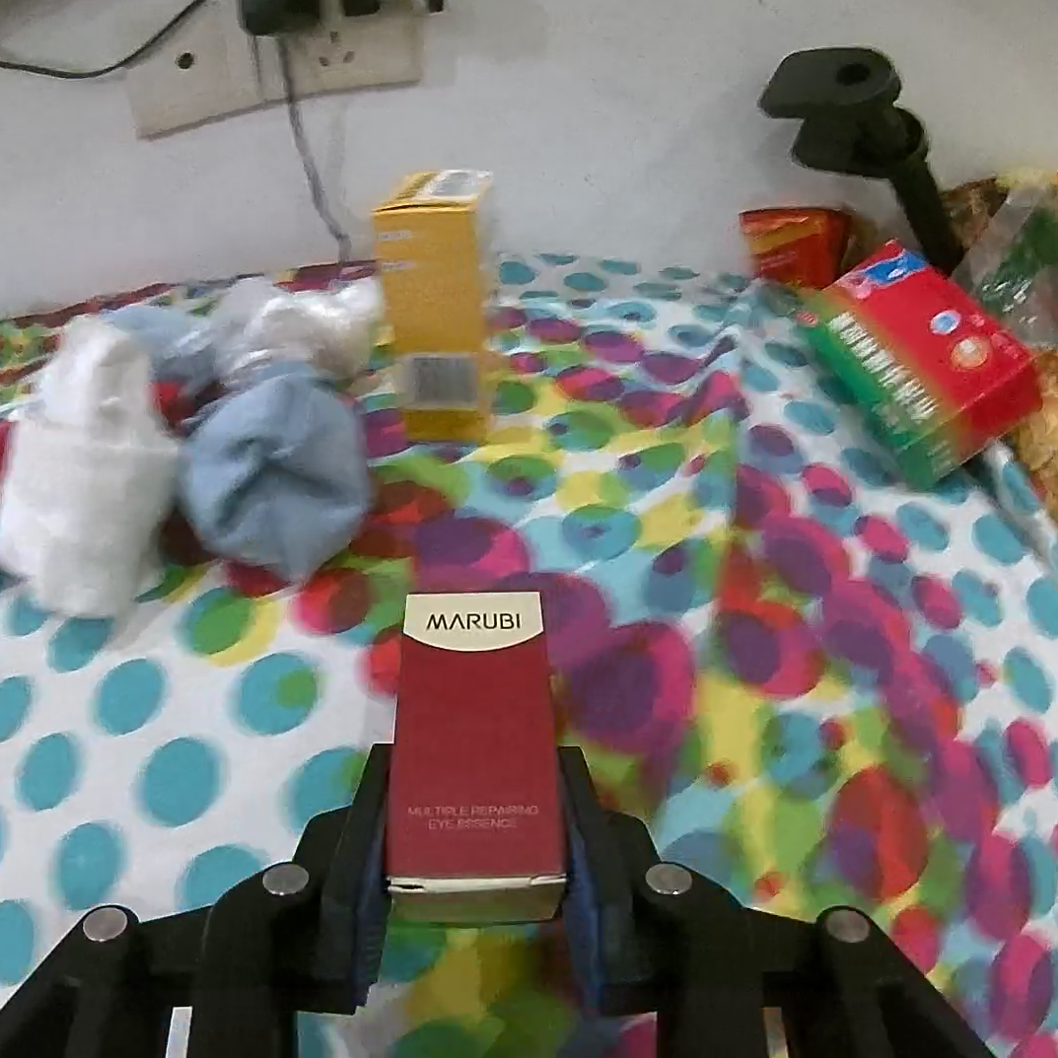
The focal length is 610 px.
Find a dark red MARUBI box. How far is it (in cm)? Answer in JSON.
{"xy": [474, 837], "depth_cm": 9.1}
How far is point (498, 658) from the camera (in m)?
0.114
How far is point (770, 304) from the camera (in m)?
0.283
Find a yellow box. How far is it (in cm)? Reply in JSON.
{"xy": [436, 223], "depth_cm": 14.3}
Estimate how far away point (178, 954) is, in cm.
6.6
